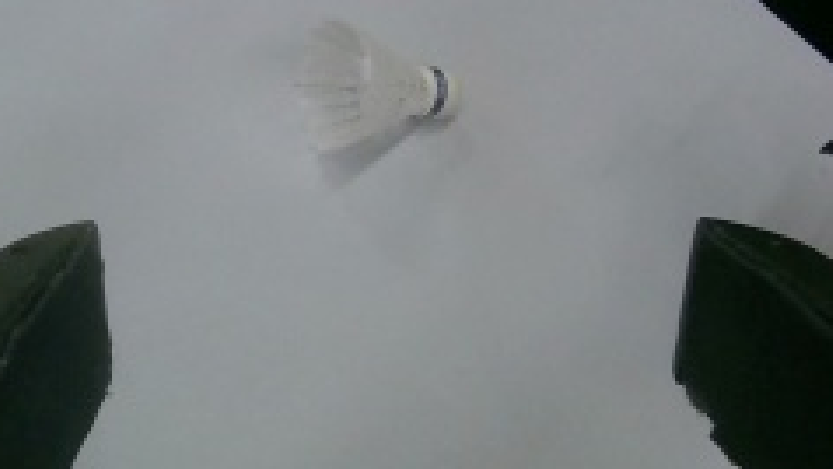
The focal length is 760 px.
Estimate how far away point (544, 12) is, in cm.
45.1
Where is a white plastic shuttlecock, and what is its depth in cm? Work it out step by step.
Pixel: (365, 89)
Endpoints: (361, 34), (388, 128)
Size in the image = √((388 − 361)² + (128 − 34)²) = 98 px
Real size ≈ 4.7 cm
Depth = focal length × real size ÷ size in the image = 760 × 4.7 ÷ 98 = 36.4 cm
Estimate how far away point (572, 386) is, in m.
0.354
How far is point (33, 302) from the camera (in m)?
0.077
